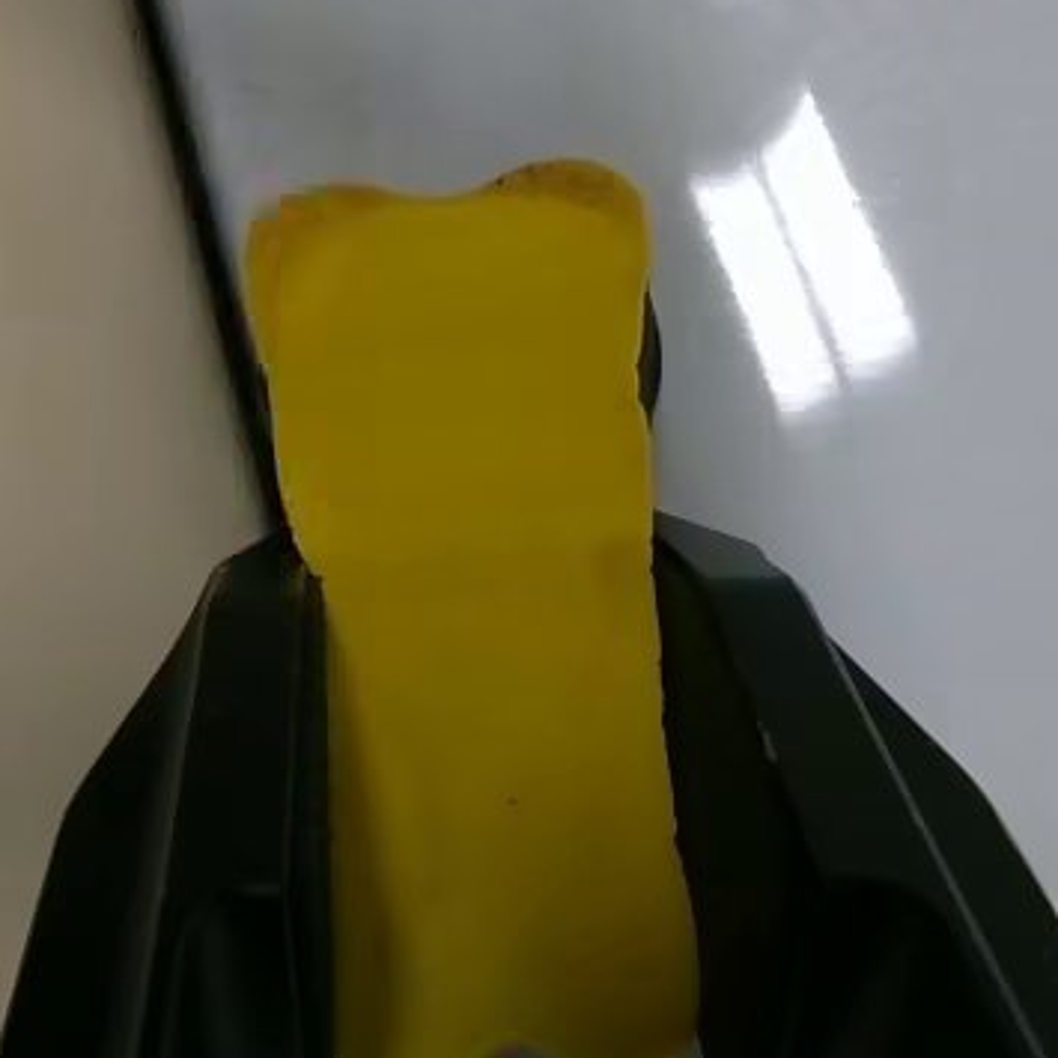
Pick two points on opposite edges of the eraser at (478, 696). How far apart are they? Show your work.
Real size: about 6.2 cm
Edges: (442, 196), (504, 1049)
Apparent size = sqrt((504 - 442)^2 + (1049 - 196)^2) = 855 px
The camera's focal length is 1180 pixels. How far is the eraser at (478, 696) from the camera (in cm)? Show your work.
Depth = focal length * real size / apparent size = 1180 * 6.2 / 855 = 8.6 cm
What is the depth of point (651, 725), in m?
0.080
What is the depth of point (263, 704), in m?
0.071
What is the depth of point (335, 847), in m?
0.080
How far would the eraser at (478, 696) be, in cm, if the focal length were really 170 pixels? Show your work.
Depth = focal length * real size / apparent size = 170 * 6.2 / 855 = 1.2 cm
